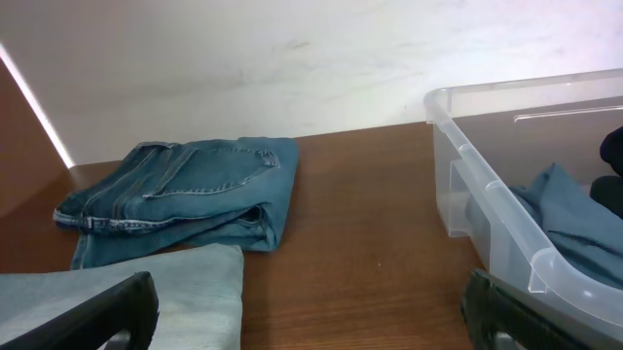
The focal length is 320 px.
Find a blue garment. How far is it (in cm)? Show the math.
Position in the image: (198, 193)
Endpoints: (55, 211), (291, 188)
Span in pixels = √((291 - 55)² + (211 - 188)²) = 237 px
Actual span ≈ 29.3 cm
Depth = focal length × actual span / span in pixels = 320 × 29.3 / 237 = 39.6 cm
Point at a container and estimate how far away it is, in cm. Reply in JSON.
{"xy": [513, 126], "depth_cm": 34.7}
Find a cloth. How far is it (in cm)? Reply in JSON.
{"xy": [196, 273], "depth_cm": 28.1}
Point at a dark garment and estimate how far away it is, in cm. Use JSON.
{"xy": [606, 189], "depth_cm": 28.1}
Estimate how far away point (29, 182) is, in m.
0.569
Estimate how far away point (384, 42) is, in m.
0.545
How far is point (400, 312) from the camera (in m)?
0.269
